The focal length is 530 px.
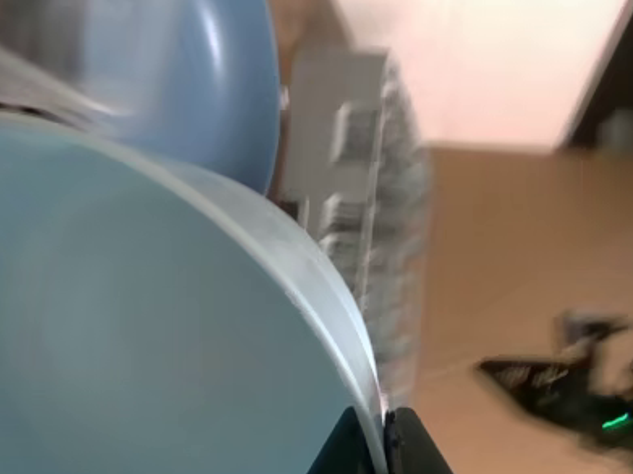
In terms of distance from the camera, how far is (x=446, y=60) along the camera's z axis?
784mm

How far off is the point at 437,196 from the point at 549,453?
573 mm

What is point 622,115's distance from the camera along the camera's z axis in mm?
975

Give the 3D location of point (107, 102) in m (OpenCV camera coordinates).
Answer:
(-0.113, -0.073, 0.302)

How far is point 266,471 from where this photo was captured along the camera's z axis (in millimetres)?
134

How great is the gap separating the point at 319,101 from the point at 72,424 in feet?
1.484

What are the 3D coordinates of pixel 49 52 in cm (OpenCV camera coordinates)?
(-12.6, -8.8, 26.4)

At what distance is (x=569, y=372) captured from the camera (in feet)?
1.596

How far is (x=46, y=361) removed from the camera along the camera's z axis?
140mm

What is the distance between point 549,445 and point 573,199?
0.501 m

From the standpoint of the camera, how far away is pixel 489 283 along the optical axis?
1074 mm

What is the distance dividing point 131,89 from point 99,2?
48 mm

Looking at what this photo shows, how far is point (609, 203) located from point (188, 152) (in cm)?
94.4

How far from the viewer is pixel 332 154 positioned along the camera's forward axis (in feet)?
1.759

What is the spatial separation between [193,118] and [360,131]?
20.4 cm

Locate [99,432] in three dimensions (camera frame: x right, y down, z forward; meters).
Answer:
(-0.057, 0.052, 0.144)

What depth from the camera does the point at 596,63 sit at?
2.395 ft

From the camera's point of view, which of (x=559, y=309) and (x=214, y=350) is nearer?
(x=214, y=350)

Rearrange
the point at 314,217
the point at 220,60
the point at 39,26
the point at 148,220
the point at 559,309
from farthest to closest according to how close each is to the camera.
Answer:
the point at 559,309 > the point at 314,217 > the point at 220,60 > the point at 39,26 > the point at 148,220

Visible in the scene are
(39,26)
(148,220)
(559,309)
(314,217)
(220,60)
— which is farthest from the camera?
(559,309)

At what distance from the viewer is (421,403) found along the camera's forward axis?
107.6 cm

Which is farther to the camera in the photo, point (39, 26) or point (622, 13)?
point (622, 13)

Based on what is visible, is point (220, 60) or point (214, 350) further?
point (220, 60)
